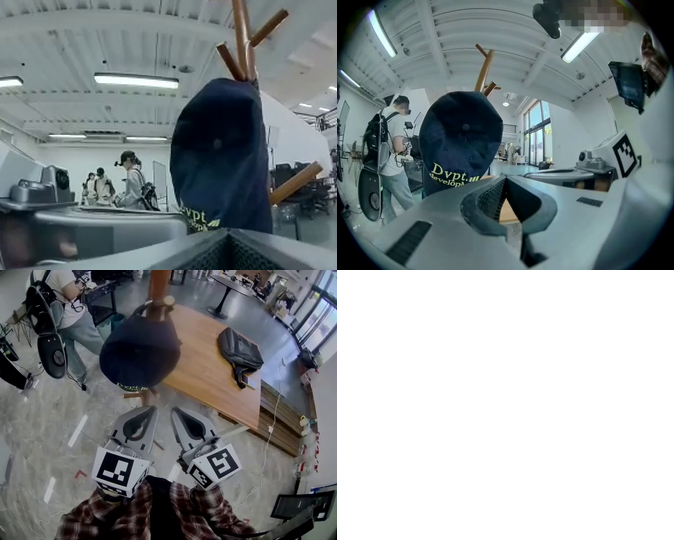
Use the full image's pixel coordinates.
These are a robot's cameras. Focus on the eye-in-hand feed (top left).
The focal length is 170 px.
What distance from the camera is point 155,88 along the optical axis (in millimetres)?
3178

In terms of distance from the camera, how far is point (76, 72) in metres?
2.779

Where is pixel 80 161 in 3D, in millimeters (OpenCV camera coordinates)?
(-2320, 629, 4614)

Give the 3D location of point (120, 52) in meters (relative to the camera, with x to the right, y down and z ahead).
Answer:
(-0.675, -1.084, 2.336)

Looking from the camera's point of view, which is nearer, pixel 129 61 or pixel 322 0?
pixel 322 0

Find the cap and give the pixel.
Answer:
[219, 157]

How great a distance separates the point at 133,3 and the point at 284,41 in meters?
1.655

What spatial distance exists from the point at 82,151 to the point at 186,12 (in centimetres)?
419.1

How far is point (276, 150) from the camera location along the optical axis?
113.28 inches

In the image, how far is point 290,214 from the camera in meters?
1.413

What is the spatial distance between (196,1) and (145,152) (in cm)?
365.8

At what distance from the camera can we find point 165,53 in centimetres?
231.0

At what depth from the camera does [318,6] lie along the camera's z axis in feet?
3.376

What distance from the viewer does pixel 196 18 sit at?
1.716 metres

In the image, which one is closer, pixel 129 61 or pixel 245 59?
pixel 245 59

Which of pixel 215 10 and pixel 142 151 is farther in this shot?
pixel 142 151

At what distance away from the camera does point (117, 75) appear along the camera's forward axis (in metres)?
2.346

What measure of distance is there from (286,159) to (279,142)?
1.258ft
